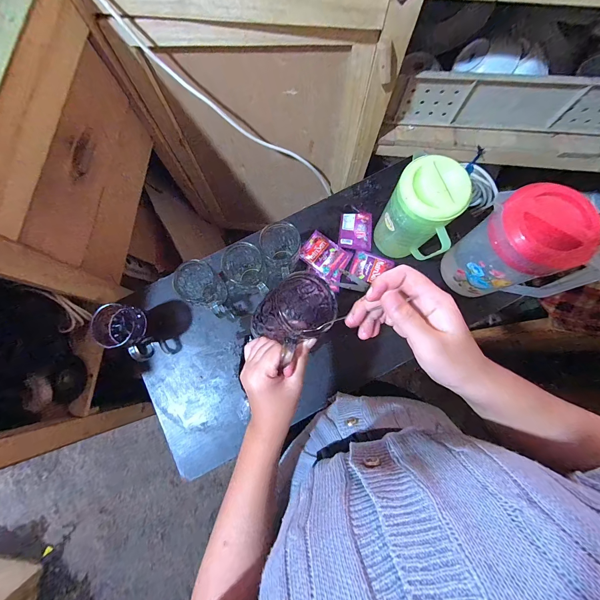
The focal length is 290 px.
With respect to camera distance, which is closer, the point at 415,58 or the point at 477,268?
the point at 477,268

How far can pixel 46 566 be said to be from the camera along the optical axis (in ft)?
3.689

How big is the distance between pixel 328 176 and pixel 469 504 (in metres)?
0.866

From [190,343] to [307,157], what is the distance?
2.005ft

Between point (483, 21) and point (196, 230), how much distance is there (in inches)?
39.49

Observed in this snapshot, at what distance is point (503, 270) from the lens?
0.458m

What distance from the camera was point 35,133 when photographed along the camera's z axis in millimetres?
429

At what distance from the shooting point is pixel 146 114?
2.240 ft

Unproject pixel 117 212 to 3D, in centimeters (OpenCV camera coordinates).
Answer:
(-41.4, -20.0, 63.0)

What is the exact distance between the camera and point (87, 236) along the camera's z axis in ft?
1.809

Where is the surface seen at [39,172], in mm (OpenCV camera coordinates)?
(-422, -208, 444)

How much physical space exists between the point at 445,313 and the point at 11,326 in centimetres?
72.8

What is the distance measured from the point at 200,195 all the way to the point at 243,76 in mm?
474

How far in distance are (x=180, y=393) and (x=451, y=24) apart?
101.8 cm

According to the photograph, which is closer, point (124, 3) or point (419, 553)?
point (419, 553)

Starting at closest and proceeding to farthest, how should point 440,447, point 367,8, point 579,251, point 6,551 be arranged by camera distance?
point 440,447 < point 579,251 < point 367,8 < point 6,551

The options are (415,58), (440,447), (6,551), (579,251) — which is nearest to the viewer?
(440,447)

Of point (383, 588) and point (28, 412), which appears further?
point (28, 412)

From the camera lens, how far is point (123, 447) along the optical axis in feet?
3.859

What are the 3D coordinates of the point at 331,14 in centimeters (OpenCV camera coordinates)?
(5.0, -47.0, 46.1)

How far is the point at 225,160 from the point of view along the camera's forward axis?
867 millimetres

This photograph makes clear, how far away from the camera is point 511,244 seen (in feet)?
1.349

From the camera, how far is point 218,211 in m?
1.125
